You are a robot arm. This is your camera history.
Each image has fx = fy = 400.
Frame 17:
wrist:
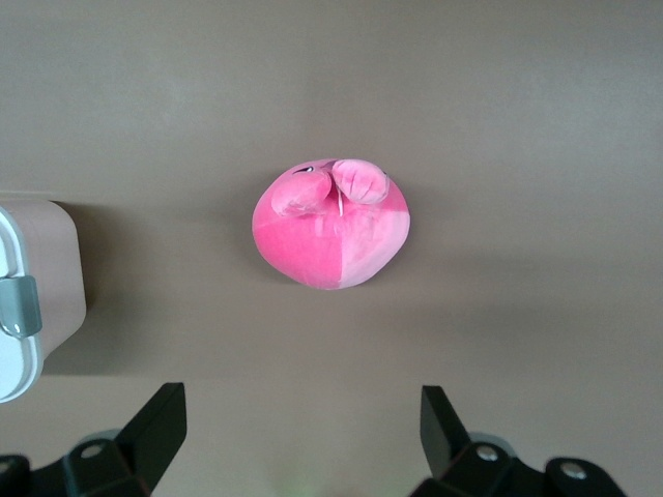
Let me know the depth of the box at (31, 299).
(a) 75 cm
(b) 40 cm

b

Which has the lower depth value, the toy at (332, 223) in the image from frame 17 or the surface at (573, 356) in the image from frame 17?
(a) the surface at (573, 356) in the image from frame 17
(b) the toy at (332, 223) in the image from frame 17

b

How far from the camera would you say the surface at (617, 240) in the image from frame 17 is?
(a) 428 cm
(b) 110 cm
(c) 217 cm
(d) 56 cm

d

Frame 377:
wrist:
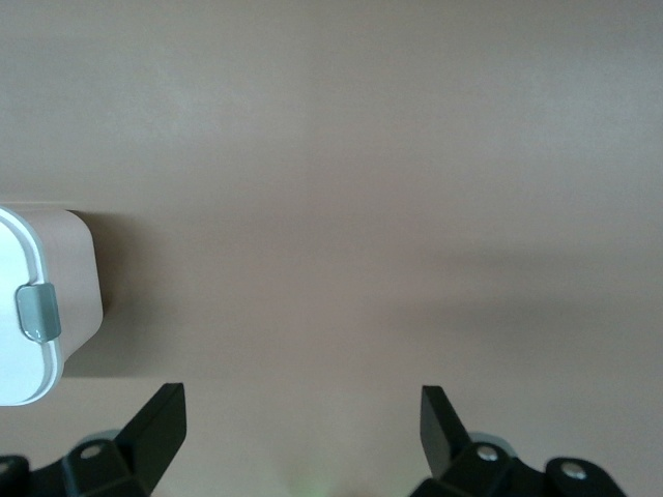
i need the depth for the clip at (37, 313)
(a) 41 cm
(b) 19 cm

a

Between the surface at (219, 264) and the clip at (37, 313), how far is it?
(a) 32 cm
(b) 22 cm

b

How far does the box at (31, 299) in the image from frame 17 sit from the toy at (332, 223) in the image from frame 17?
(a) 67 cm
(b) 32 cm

b

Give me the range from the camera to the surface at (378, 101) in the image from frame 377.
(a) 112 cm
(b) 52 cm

b

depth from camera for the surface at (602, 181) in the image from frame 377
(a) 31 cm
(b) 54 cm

b

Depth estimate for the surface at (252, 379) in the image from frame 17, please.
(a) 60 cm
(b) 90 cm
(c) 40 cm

a

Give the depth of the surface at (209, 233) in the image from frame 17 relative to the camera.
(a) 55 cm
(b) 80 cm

a

